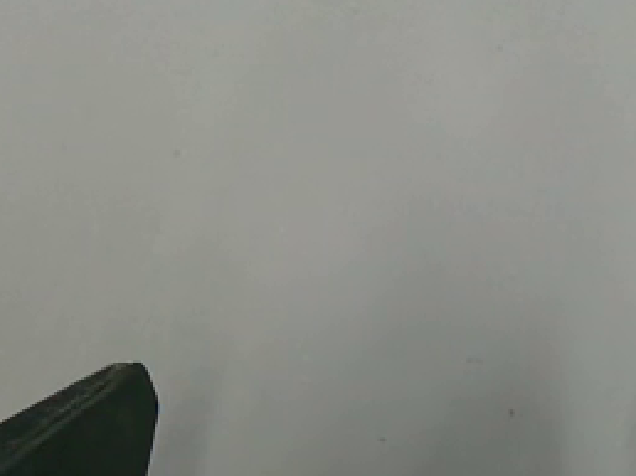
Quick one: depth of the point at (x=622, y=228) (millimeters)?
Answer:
211 millimeters or so.
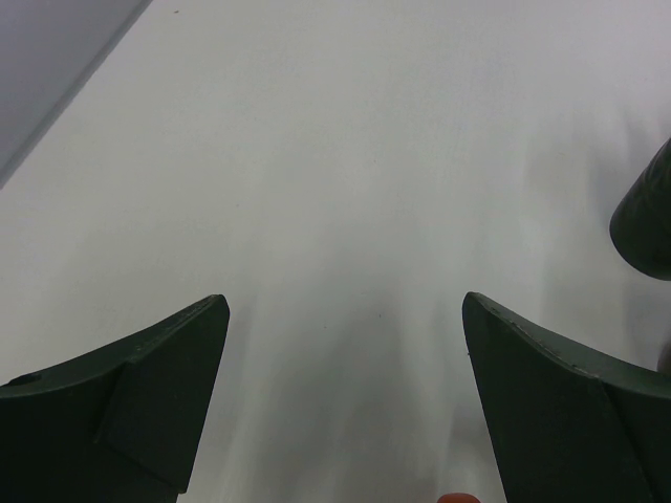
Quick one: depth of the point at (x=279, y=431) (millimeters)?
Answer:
176 millimeters or so.
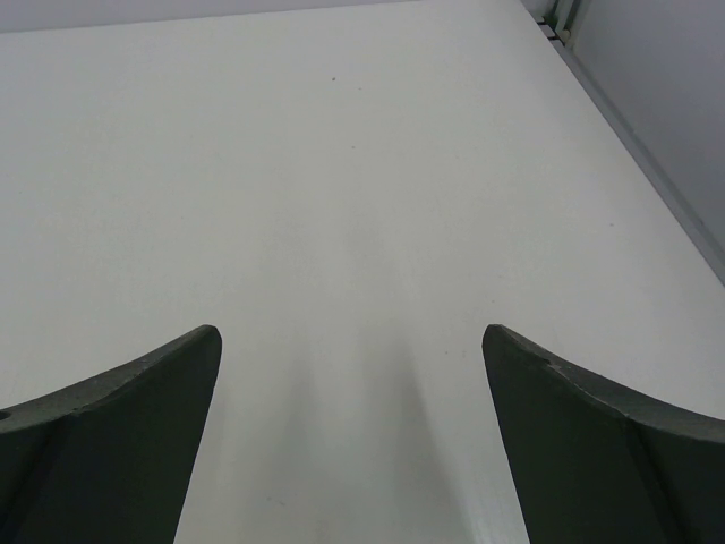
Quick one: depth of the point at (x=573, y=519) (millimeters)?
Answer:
90 millimeters or so.
